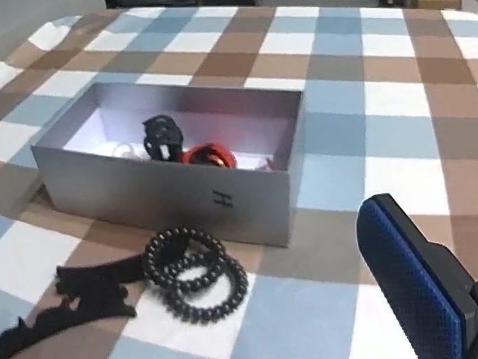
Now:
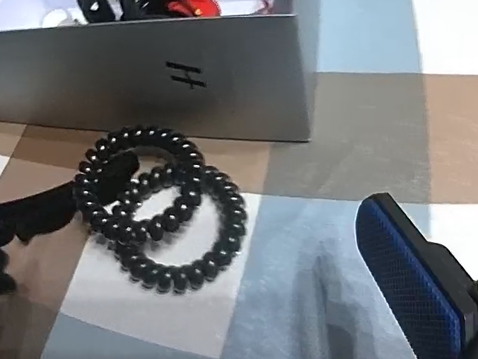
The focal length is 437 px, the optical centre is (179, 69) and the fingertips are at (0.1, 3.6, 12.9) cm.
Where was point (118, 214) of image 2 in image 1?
[171, 275]
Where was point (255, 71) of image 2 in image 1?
[261, 203]
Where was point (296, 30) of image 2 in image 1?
[288, 182]
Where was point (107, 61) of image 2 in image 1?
[165, 185]
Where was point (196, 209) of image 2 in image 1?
[218, 276]
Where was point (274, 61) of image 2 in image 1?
[272, 199]
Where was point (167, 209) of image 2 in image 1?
[202, 275]
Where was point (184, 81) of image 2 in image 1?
[220, 203]
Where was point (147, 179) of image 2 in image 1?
[190, 257]
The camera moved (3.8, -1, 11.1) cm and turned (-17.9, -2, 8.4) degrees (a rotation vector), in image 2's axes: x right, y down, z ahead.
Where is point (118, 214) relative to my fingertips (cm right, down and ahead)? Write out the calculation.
Match in image 1: (171, 275)
Lens distortion: too large to triangulate
Depth ≈ 15.3 cm
Right of the camera ≈ -2.2 cm
Down from the camera ≈ 5.3 cm
From the fingertips = (right, down, depth) − fingertips = (-2.2, 5.3, 15.3) − (0.1, 3.6, 12.9) = (-2.3, 1.7, 2.4) cm
Is that point where the fingertips would close? no
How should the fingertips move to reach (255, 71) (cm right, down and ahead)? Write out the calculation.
Match in image 1: (261, 203)
Lens distortion: too large to triangulate
Depth ≈ 14.3 cm
Right of the camera = (x − centre x) × depth ÷ focal length = (255 − 179) × 14.3 ÷ 437 = 2.5 cm
Down from the camera = (y − centre y) × depth ÷ focal length = (71 − 69) × 14.3 ÷ 437 = 0.1 cm
From the fingertips = (right, down, depth) − fingertips = (2.5, 0.1, 14.3) − (0.1, 3.6, 12.9) = (2.4, -3.5, 1.4) cm
Is that point where the fingertips would close? no
